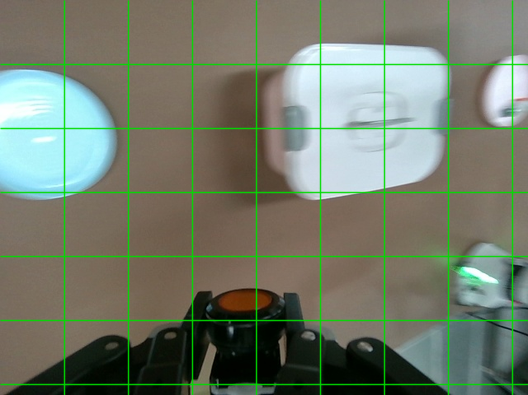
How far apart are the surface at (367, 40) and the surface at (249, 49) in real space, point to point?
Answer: 267 millimeters.
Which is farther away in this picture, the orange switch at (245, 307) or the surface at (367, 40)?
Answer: The surface at (367, 40).
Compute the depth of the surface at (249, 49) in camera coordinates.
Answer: 571 millimeters.
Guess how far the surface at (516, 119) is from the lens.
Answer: 907 millimeters.
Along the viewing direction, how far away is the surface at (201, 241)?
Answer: 622 millimeters.
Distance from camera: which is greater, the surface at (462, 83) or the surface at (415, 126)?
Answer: The surface at (462, 83).
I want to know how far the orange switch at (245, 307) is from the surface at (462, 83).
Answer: 910 millimeters.
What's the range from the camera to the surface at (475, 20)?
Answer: 774 millimeters.
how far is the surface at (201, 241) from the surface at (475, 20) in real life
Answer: 835 millimeters.
